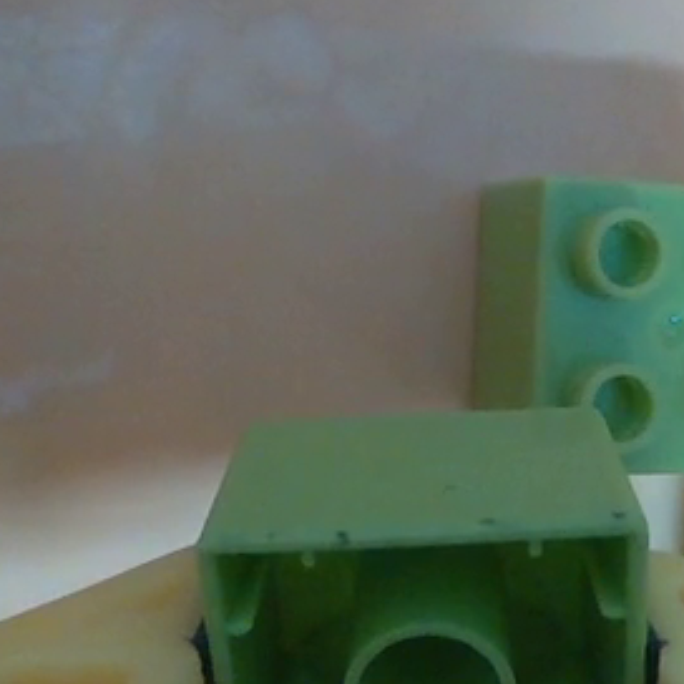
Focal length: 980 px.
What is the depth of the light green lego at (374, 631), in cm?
6.9
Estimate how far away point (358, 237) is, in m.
0.117
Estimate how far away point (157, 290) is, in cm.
11.1
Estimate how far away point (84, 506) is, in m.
0.110
